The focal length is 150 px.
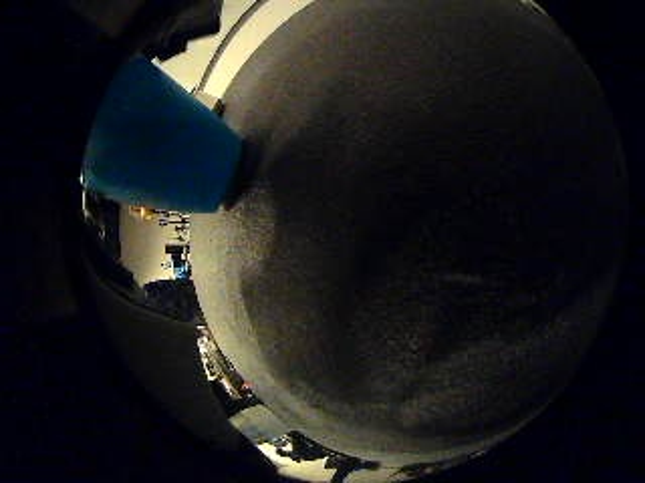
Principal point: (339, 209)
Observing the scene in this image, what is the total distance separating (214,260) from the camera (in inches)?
4.66
